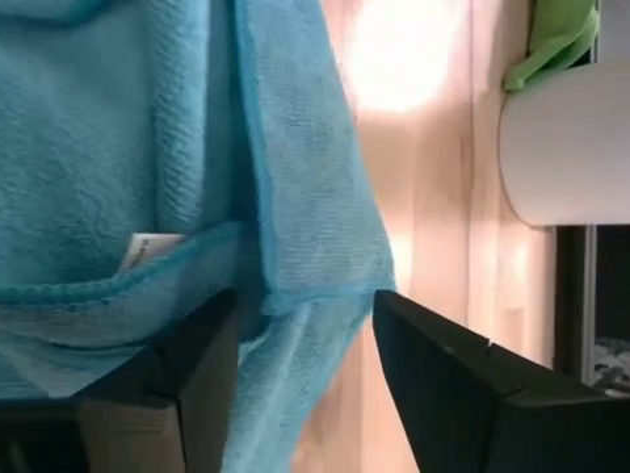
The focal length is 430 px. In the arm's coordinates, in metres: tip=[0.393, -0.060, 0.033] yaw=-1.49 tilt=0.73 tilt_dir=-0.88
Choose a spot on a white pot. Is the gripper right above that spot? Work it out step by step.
White pot: pixel (578, 176)
Going straight down, the gripper lands at: (296, 303)
Gap right in the picture ≈ 0.202 m
Gap up in the picture ≈ 0.055 m
Picture right, in the arm's axes = (cos(yaw), sin(yaw)) = (cos(-1.49), sin(-1.49)) = (0.081, -0.997)
Picture up, in the arm's axes = (-sin(yaw), cos(yaw)) = (0.997, 0.081)
Move = gap right * picture right + gap up * picture up = 0.202 * (0.081, -0.997) + 0.055 * (0.997, 0.081) = (0.071, -0.197) m
Target = tip + move = (0.393, -0.060) + (0.071, -0.197) = (0.464, -0.257) m
Length of the move = sqrt(0.071^2 + (-0.197)^2) = 0.209 m
Lined up (within 0.02 m)? 0.209 >= 0.02, so no
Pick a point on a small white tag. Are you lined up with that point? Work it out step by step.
Small white tag: pixel (150, 245)
Going straight down, the gripper lands at: (296, 303)
Gap right in the picture ≈ -0.038 m
Gap up in the picture ≈ 0.016 m
Picture right, in the arm's axes = (cos(yaw), sin(yaw)) = (cos(-1.49), sin(-1.49)) = (0.081, -0.997)
Picture up, in the arm's axes = (-sin(yaw), cos(yaw)) = (0.997, 0.081)
Move = gap right * picture right + gap up * picture up = -0.038 * (0.081, -0.997) + 0.016 * (0.997, 0.081) = (0.013, 0.039) m
Target = tip + move = (0.393, -0.060) + (0.013, 0.039) = (0.406, -0.021) m
Length of the move = sqrt(0.013^2 + 0.039^2) = 0.041 m
Lined up (within 0.02 m)? 0.041 >= 0.02, so no
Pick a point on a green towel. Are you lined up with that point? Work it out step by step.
Green towel: pixel (572, 24)
Going straight down, the gripper lands at: (296, 303)
Gap right in the picture ≈ 0.231 m
Gap up in the picture ≈ 0.156 m
Picture right, in the arm's axes = (cos(yaw), sin(yaw)) = (cos(-1.49), sin(-1.49)) = (0.081, -0.997)
Picture up, in the arm's axes = (-sin(yaw), cos(yaw)) = (0.997, 0.081)
Move = gap right * picture right + gap up * picture up = 0.231 * (0.081, -0.997) + 0.156 * (0.997, 0.081) = (0.174, -0.218) m
Target = tip + move = (0.393, -0.060) + (0.174, -0.218) = (0.567, -0.278) m
Length of the move = sqrt(0.174^2 + (-0.218)^2) = 0.279 m
Lined up (within 0.02 m)? 0.279 >= 0.02, so no
